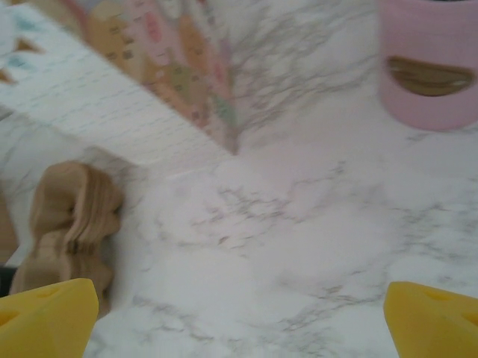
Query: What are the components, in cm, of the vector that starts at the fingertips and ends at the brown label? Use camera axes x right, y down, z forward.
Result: 13.1, -10.9, 11.2
